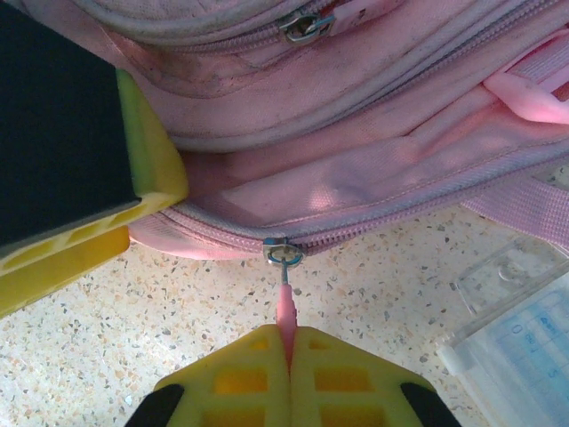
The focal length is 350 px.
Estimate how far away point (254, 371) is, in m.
0.072
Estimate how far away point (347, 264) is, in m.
0.165
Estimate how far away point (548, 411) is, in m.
0.138
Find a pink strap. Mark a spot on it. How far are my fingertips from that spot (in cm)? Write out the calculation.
Where the fingertips would meet: at (291, 346), depth ≈ 9.3 cm
Pink strap: at (524, 200), depth ≈ 14.1 cm
Ahead = object depth - fingertip depth = 14.1 - 9.3 = 4.8 cm
Right of the fingertips ≈ 9.7 cm
Down from the fingertips ≈ -4.1 cm
Total distance = sqrt(ahead^2 + right^2 + down^2) = sqrt(4.8^2 + 9.7^2 + (-4.1)^2) = 11.6 cm
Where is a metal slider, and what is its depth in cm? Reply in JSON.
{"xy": [283, 252], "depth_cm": 11.3}
